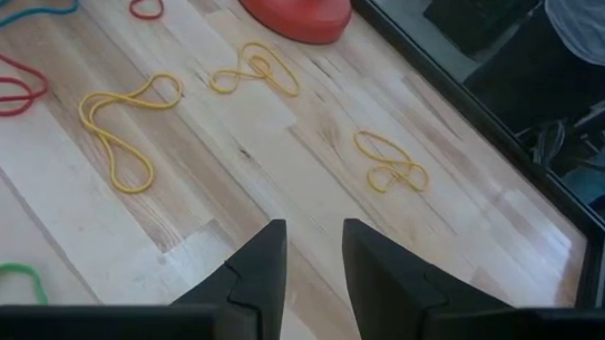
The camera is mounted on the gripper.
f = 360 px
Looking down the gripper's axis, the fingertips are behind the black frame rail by 22.4 cm.
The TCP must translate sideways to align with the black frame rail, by 32.8 cm right.
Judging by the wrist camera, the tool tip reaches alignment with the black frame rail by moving down.
